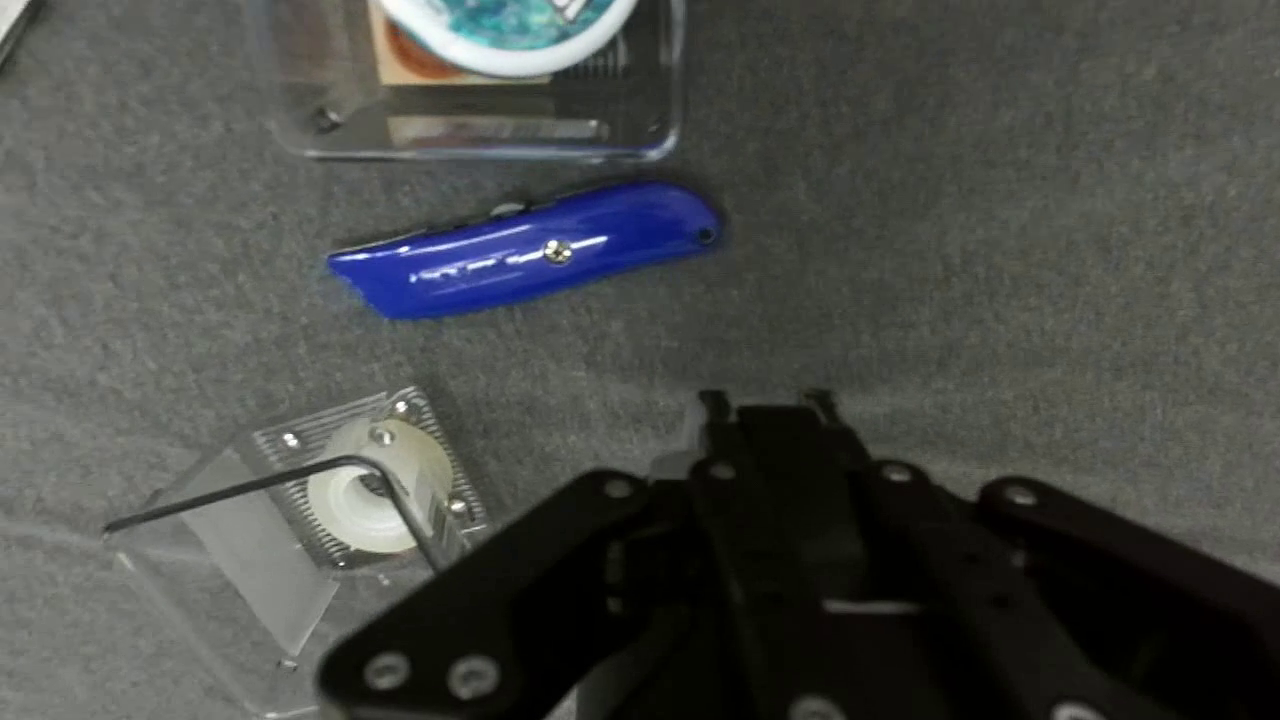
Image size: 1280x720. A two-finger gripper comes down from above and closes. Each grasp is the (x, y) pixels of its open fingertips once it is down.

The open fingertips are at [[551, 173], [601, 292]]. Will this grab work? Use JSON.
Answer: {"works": true}

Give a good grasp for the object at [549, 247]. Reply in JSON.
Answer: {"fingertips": [[501, 172], [551, 315]]}

